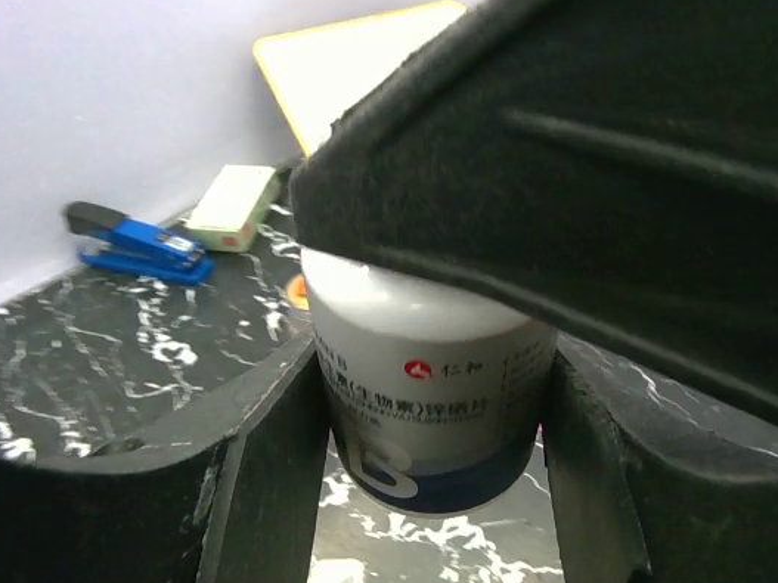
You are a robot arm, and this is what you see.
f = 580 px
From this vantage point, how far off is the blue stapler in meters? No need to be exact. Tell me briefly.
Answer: Looks like 0.56m.
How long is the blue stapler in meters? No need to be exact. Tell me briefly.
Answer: 0.15m end to end.
